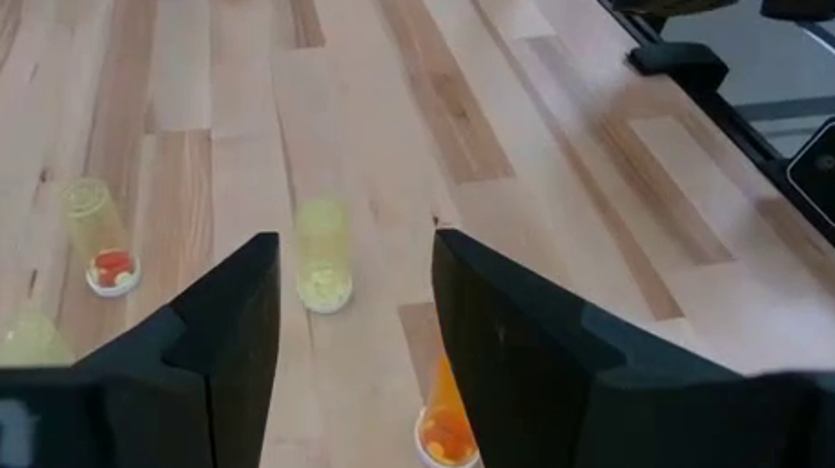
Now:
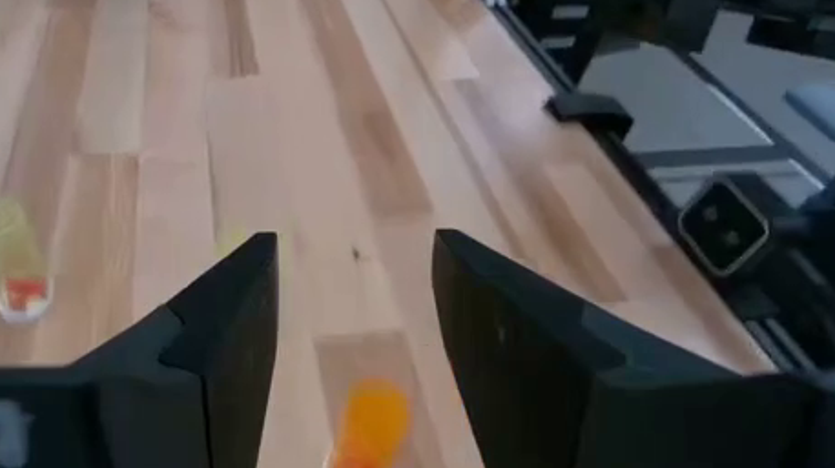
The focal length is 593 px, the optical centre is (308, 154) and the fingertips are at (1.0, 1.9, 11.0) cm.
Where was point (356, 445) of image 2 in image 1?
[447, 412]
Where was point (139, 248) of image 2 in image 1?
[217, 220]
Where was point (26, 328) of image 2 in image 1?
[117, 301]
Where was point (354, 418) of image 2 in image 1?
[445, 383]
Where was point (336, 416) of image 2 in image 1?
[426, 381]
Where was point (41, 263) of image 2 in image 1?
[126, 239]
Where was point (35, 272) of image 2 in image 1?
[121, 248]
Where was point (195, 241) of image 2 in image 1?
[271, 211]
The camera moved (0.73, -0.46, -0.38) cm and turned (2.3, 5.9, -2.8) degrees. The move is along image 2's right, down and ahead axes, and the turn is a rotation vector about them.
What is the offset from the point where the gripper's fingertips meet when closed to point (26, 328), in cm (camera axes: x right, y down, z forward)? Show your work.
In image 1: (117, 301)
Lens distortion: small, but there's too little parallax to triangulate reliably
Estimated depth ≈ 28.0 cm
Right of the camera ≈ -13.5 cm
Down from the camera ≈ 8.3 cm
From the fingertips = (right, down, depth) - fingertips = (-13.5, 8.3, 28.0) - (1.0, 1.9, 11.0) = (-14.5, 6.4, 17.0) cm
Between the fingers? no
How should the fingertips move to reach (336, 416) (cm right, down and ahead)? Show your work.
In image 1: (426, 381)
Lens distortion: small
Corrected for the turn = (426, 381) rotated by (-2.3, -5.9, 2.8) degrees = (353, 409)
Shift in x = 353 - 336 = 17 px
Pixels from centre = 353 - 308 = 45 px
Depth = (focal length * move right - pixels from centre * move ahead) / shift = (593 * 0.73 - 45 * (-0.38)) / 17 = (432.89 - (-17.1)) / 17 = 449.99 / 17 = 26.5 cm
Right of the camera = (x - centre x) * depth / focal length = (336 - 308) * 26.5 / 593 = 1.3 cm
Down from the camera = (y - centre y) * depth / focal length = (416 - 154) * 26.5 / 593 = 11.7 cm
From the fingertips = (right, down, depth) - fingertips = (1.3, 11.7, 26.5) - (1.0, 1.9, 11.0) = (0.3, 9.8, 15.5) cm
Between the fingers? no
